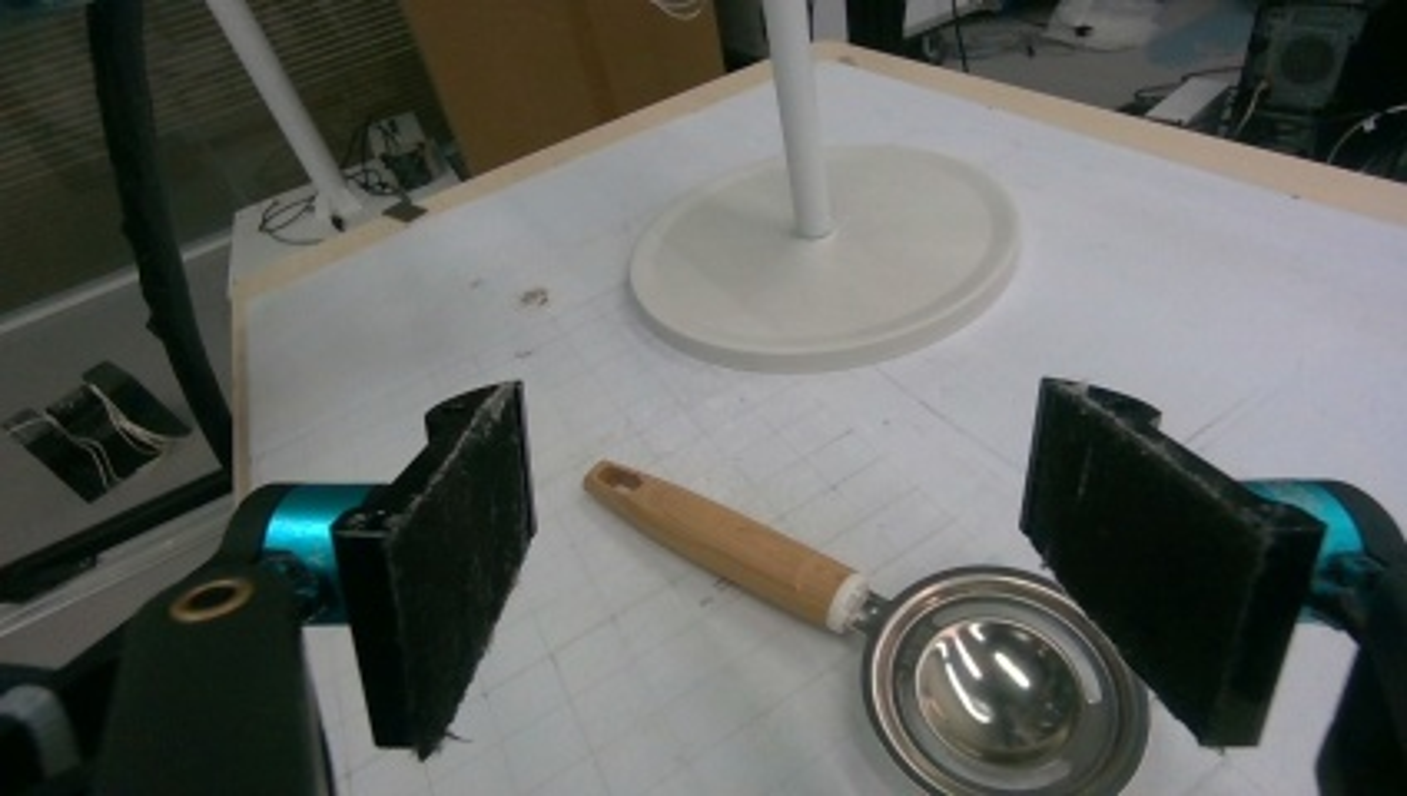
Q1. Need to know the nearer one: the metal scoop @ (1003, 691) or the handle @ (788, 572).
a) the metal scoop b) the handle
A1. a) the metal scoop

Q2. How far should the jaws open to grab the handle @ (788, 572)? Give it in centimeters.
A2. 2.0cm.

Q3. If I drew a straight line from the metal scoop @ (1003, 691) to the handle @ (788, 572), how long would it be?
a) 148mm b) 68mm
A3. b) 68mm

